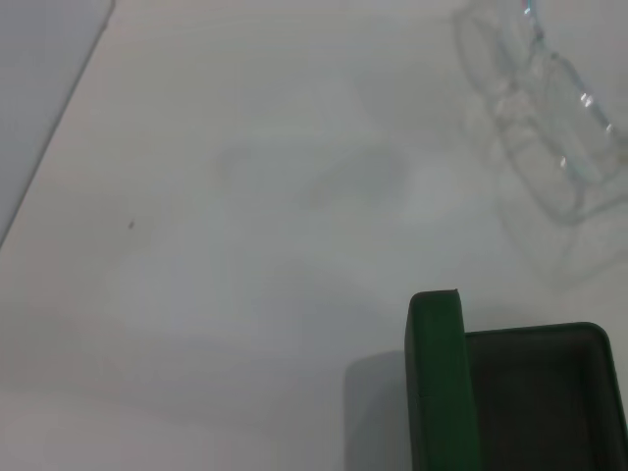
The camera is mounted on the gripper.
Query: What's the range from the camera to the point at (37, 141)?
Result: Along the camera's viewing axis, the point at (37, 141) is 0.339 m out.
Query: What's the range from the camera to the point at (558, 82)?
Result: Along the camera's viewing axis, the point at (558, 82) is 0.318 m out.
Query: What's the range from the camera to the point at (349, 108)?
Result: Along the camera's viewing axis, the point at (349, 108) is 0.333 m out.
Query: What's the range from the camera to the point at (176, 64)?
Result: Along the camera's viewing axis, the point at (176, 64) is 0.364 m out.
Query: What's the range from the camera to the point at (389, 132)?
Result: Along the camera's viewing axis, the point at (389, 132) is 0.322 m out.
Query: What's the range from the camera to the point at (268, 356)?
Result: Along the camera's viewing axis, the point at (268, 356) is 0.282 m out.
